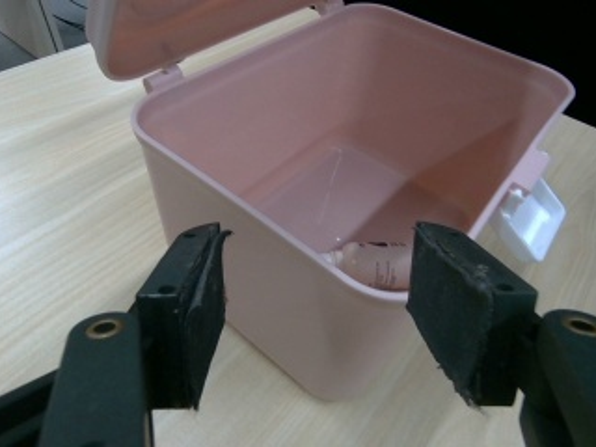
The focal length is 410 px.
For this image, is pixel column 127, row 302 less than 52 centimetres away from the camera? Yep.
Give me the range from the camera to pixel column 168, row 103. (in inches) About 8.0 inches.
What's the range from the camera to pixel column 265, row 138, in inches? About 11.5 inches.
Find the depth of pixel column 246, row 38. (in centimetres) About 53.0 centimetres.
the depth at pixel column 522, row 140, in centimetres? About 27.2 centimetres.
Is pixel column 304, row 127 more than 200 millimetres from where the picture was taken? Yep.
